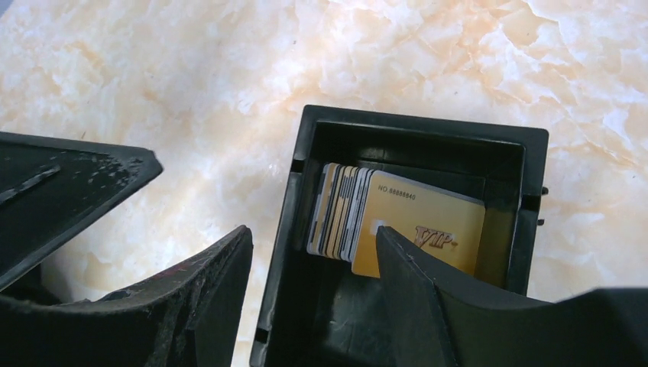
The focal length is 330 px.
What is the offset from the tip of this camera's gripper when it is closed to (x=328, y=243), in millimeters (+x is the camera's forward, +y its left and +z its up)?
(37, -7, -12)

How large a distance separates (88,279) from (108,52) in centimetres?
22.2

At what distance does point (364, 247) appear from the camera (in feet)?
0.577

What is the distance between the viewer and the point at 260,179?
26.7 centimetres

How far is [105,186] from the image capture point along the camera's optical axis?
0.440 ft

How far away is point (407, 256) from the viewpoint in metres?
0.103

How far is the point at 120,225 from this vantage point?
11.63 inches

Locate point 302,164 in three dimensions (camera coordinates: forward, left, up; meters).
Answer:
(0.176, 0.012, 0.011)

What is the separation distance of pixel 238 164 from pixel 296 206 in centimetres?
11.7

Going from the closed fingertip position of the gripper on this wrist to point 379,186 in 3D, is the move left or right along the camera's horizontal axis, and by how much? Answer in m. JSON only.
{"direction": "right", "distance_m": 0.034}

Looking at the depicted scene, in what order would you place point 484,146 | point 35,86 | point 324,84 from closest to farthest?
point 484,146 → point 324,84 → point 35,86

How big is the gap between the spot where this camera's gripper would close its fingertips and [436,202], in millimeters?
82

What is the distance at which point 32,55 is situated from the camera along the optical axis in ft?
1.177

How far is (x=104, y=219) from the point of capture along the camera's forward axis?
0.988ft

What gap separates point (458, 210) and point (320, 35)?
0.586ft

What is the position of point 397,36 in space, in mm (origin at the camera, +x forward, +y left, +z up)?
(255, -57, 116)

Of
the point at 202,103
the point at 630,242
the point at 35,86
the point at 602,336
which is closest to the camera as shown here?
the point at 602,336

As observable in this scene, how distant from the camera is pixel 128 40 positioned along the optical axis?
32.5 centimetres

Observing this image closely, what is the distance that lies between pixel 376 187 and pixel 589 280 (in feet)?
0.488

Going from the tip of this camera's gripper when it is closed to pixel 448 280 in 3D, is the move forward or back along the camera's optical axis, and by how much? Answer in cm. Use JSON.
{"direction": "back", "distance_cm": 6.5}

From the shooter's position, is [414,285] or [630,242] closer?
[414,285]

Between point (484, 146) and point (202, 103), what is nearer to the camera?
point (484, 146)

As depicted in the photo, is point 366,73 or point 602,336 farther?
point 366,73

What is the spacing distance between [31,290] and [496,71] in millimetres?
408

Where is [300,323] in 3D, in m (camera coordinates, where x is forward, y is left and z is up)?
(0.203, 0.015, -0.085)

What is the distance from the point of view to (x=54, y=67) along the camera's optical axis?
347 mm

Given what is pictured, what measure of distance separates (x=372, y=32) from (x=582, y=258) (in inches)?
8.46
